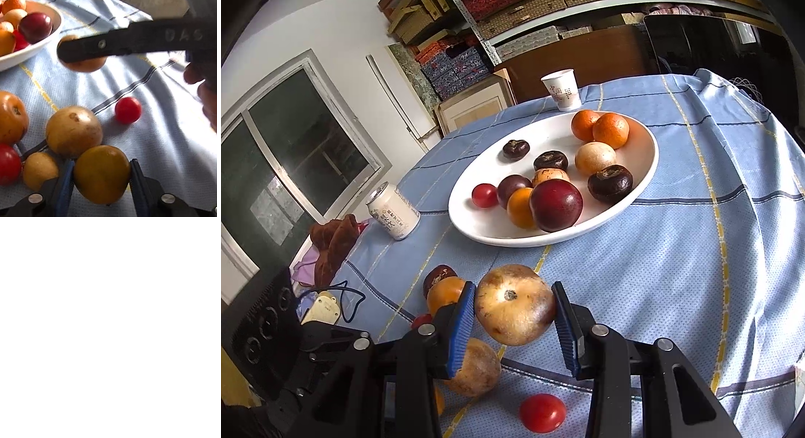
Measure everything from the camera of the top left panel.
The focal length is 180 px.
Before I do anything, I need to know how wide the small tomato at (128, 110) is. Use inches.
=> About 1.1 inches
please estimate depth for the orange fruit at (4, 117)
Use inches.
=> About 4.8 inches
camera to the yellow-orange fruit at (101, 175) distance pls
Use inches.
=> About 3.9 inches
Is it the small tomato at (128, 110) or the red tomato at (2, 164) that's closer to the camera?
=> The red tomato
